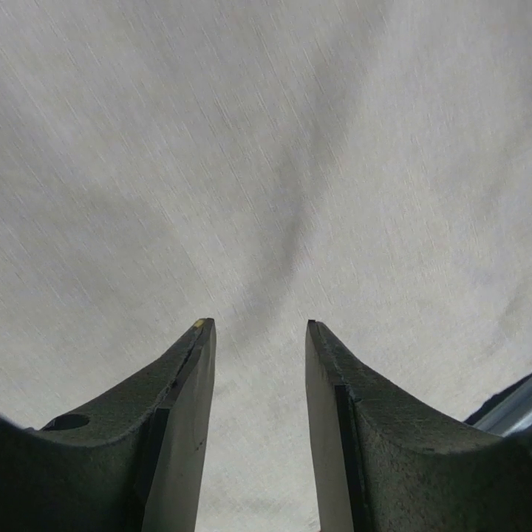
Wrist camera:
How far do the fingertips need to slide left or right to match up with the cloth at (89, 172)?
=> Close to 7 centimeters to the left.
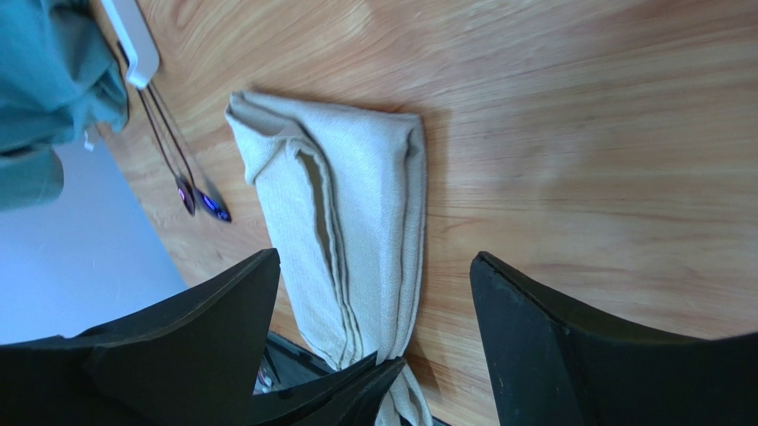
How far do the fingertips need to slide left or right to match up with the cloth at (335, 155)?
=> Close to 2 centimeters to the left.
